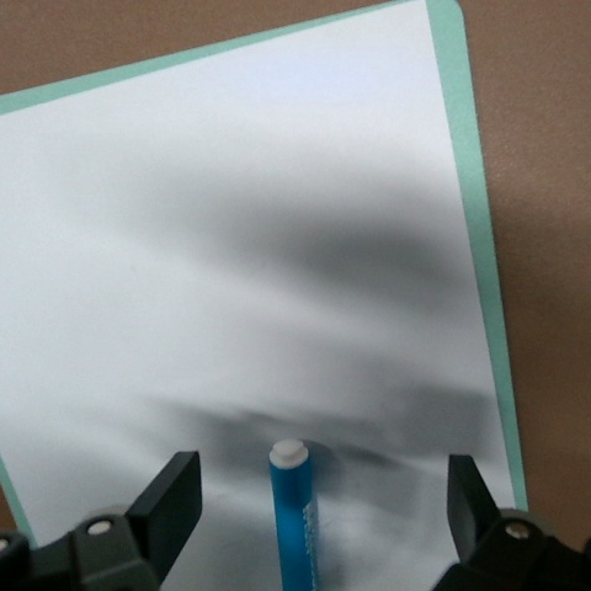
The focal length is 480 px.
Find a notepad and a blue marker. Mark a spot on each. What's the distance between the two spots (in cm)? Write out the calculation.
Notepad: at (229, 245), depth: about 17.6 cm
Blue marker: at (289, 458), depth: about 18.3 cm
Offset across the image: about 8.4 cm
Depth offset = 18.3 - 17.6 = 0.7 cm
Distance = sqrt(offset across the image^2 + depth offset^2) = sqrt(8.4^2 + 0.7^2) = 8.4 cm
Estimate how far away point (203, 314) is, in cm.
18.3
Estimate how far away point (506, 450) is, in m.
0.187
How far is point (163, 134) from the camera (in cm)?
16.9
